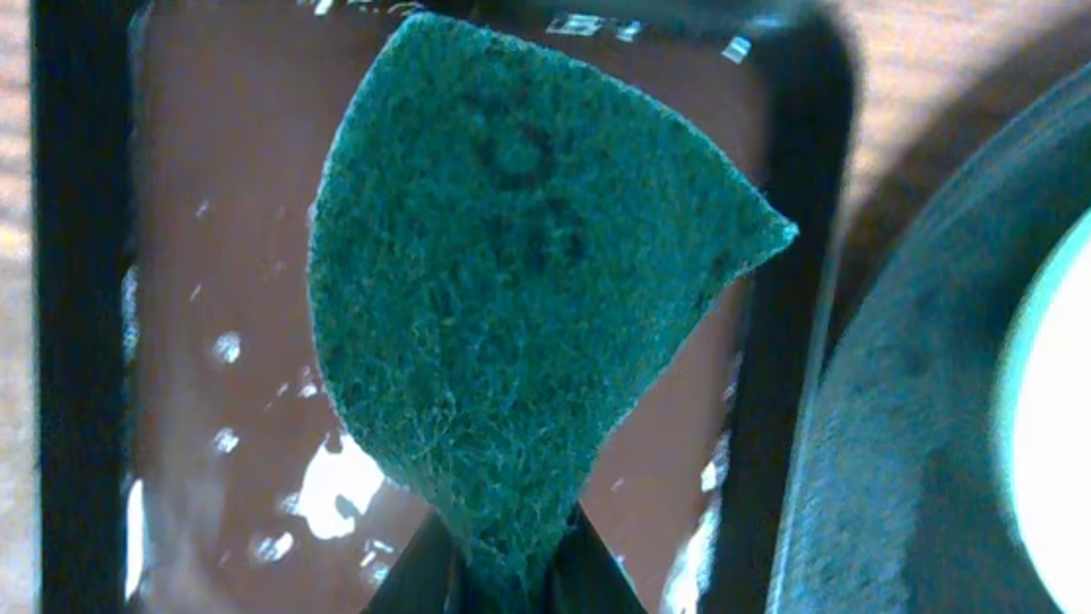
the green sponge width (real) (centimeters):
5.0
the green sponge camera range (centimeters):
8.0
